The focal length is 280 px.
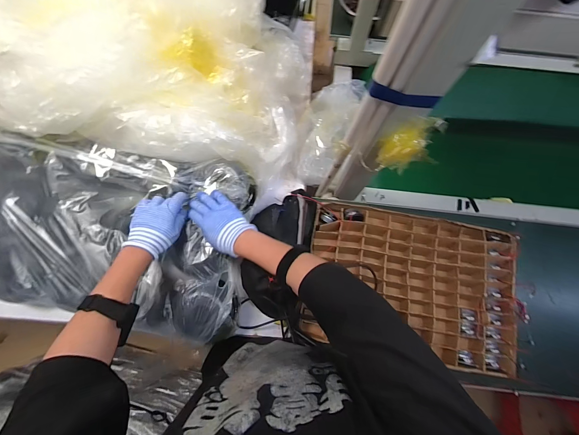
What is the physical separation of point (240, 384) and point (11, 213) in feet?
1.85

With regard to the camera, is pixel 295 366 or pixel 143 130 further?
pixel 143 130

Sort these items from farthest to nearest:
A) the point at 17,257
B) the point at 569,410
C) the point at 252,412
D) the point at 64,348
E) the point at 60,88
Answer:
the point at 569,410 > the point at 17,257 > the point at 60,88 > the point at 64,348 > the point at 252,412

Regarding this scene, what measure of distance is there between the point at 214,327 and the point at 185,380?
628mm

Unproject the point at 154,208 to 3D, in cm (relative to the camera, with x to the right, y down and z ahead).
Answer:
(-25.3, -1.8, 53.2)

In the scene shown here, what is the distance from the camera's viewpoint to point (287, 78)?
700 millimetres

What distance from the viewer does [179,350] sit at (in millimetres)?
1138

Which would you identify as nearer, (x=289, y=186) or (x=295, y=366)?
(x=295, y=366)

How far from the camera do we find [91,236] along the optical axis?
56.2 cm

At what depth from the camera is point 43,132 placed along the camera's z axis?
1.736 ft

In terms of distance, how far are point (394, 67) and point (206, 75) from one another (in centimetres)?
41.8

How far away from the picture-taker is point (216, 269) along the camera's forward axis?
1.902 feet

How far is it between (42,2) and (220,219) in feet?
1.57

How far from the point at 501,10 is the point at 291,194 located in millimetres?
493

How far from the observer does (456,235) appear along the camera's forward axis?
0.67 meters

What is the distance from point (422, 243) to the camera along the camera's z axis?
0.65 m

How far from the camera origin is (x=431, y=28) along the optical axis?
9.32 inches

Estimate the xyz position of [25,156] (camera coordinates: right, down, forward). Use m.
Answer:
(-0.553, -0.128, 0.594)

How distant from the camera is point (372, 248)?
67.1cm

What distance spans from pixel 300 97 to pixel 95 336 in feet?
2.26

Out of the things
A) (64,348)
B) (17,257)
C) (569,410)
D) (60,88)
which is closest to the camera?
(64,348)

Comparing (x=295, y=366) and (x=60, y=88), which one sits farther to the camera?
(x=60, y=88)

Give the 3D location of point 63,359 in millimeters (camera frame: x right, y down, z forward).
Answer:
(-272, 171, 342)
